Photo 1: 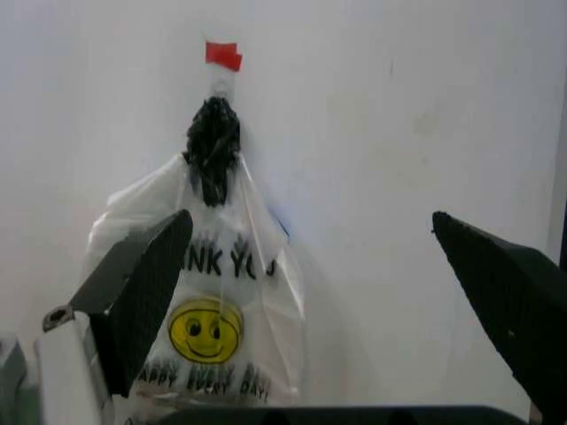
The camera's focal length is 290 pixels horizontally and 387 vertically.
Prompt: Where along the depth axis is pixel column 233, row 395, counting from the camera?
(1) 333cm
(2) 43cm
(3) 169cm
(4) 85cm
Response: 2

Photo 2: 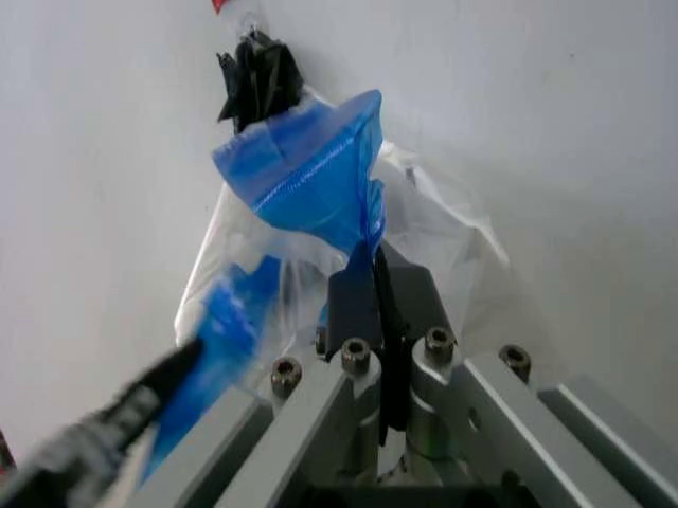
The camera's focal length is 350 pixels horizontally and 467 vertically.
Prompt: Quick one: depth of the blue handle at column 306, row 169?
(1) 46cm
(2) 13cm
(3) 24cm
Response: 2

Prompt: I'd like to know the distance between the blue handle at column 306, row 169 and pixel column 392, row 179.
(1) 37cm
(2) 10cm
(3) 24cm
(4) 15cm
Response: 4

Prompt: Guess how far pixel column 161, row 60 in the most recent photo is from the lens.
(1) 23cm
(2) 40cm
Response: 2

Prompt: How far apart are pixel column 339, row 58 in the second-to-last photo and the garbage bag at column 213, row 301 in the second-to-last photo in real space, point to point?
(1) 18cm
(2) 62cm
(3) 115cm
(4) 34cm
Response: 4

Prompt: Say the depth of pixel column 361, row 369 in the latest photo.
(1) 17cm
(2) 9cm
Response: 2

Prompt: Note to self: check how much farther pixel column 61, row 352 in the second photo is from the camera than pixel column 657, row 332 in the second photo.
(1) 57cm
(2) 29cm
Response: 2

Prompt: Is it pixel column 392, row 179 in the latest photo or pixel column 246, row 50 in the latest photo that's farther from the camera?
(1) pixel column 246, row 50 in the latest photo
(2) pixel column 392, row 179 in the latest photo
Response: 1

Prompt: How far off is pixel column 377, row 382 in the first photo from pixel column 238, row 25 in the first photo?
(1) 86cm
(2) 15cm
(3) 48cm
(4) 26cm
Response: 3

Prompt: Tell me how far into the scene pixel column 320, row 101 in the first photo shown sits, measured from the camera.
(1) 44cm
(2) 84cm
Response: 1

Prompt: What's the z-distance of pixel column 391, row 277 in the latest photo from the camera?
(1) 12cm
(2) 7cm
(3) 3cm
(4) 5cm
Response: 1

